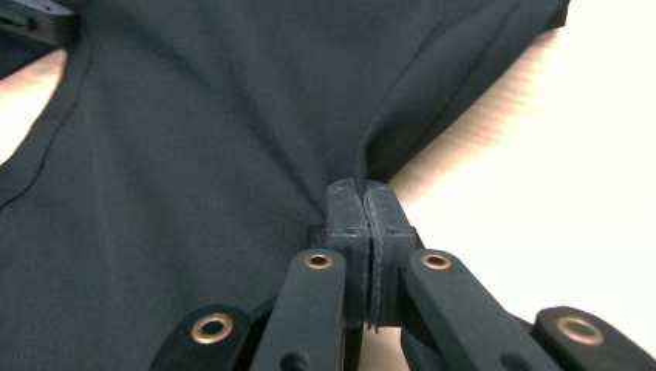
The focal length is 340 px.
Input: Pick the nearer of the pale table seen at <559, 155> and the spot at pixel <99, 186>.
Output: The nearer one is the pale table seen at <559, 155>.
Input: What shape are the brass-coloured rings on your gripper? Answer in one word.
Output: Round
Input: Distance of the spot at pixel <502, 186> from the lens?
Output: It's roughly 14.4 centimeters from the lens.
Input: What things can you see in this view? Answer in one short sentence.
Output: I can see dark fabric, a pale surface, my black gripper, and part of a dark object at the upper left edge.
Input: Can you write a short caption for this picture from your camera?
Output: A black robot gripper pinches a piece of dark cloth over a pale surface.
